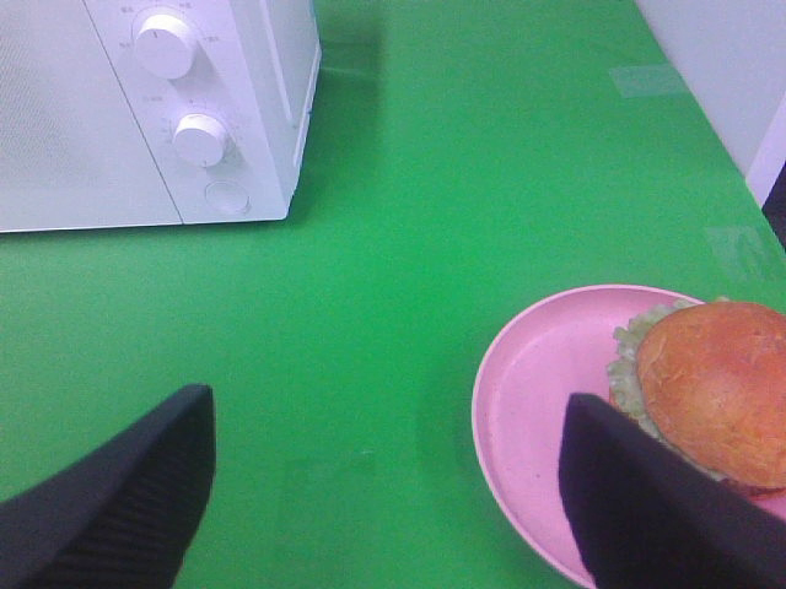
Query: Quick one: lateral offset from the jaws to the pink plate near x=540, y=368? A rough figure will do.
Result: right: 0.11 meters
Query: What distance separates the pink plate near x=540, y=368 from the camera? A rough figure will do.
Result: 0.42 meters
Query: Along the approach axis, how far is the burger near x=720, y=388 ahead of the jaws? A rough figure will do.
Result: 0.15 meters
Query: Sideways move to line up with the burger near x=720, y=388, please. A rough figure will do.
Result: right: 0.16 meters
